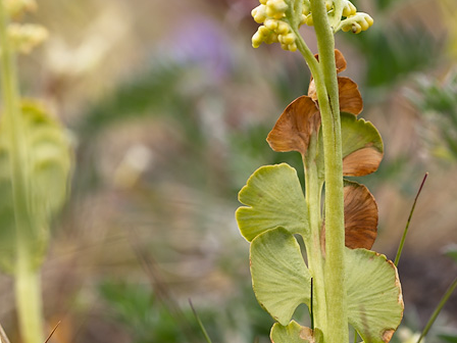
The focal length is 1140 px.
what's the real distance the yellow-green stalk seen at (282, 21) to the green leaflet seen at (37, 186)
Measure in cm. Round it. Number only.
9
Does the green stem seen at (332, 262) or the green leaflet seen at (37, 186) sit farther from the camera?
green leaflet
